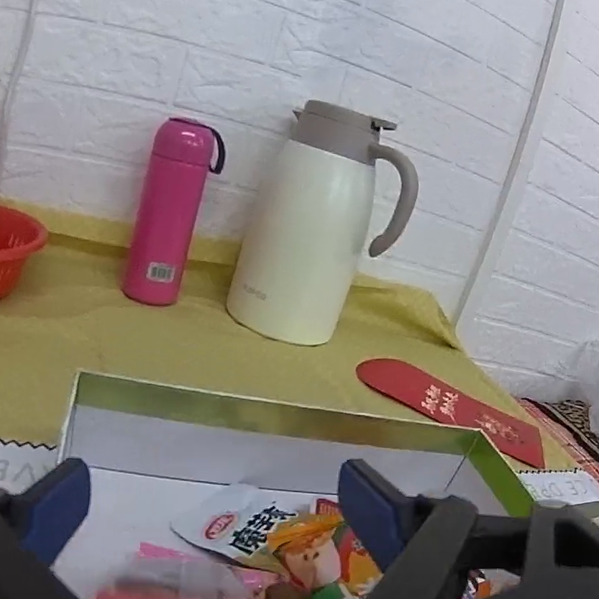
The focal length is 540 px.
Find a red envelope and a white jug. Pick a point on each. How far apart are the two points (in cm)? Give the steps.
Red envelope: pixel (447, 407), depth ≈ 53.6 cm
White jug: pixel (311, 234), depth ≈ 54.7 cm
Gap in the image plane ≈ 23.4 cm
Depth gap = 54.7 - 53.6 = 1.1 cm
Distance = √(gap in the image plane² + depth gap²) = √(23.4² + 1.1²) = 23.4 cm
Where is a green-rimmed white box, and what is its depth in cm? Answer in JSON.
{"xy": [267, 414], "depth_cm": 31.6}
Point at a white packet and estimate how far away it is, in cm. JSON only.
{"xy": [235, 526], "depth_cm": 30.4}
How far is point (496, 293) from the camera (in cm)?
77.8
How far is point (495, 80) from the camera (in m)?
0.616
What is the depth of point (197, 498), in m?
0.322
